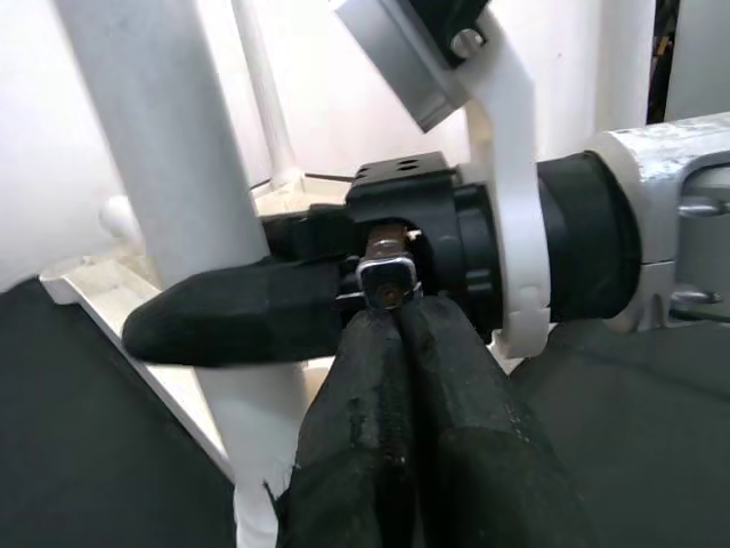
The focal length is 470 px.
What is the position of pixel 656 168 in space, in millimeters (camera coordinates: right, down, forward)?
(67, -24, 106)

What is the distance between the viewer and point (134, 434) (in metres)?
0.301

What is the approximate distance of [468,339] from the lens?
7.5cm

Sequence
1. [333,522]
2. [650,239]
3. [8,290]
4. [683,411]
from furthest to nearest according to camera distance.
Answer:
[8,290]
[683,411]
[650,239]
[333,522]

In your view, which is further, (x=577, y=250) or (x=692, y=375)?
(x=692, y=375)

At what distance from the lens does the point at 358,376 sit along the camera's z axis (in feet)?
0.225

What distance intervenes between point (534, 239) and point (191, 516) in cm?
23.3

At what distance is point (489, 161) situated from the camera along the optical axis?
10.8 centimetres

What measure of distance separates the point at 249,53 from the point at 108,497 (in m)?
0.465

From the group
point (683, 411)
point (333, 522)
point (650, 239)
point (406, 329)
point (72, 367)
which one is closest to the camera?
point (333, 522)

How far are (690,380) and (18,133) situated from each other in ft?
2.315

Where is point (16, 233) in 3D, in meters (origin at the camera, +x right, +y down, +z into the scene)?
(-0.441, -0.049, 0.571)

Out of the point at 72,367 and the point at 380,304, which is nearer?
the point at 380,304

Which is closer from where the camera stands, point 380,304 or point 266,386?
point 380,304

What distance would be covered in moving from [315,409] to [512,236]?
6.3 centimetres

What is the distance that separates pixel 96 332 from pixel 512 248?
0.428m

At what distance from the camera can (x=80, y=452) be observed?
0.977 feet

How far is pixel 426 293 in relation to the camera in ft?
0.377

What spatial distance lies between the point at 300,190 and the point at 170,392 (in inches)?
12.77

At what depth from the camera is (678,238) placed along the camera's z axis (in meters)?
0.111

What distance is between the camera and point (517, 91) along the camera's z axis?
0.323 ft

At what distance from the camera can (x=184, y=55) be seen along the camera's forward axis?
9.8 cm

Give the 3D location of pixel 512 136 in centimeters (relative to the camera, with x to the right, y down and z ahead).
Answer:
(3.2, -3.0, 10.3)
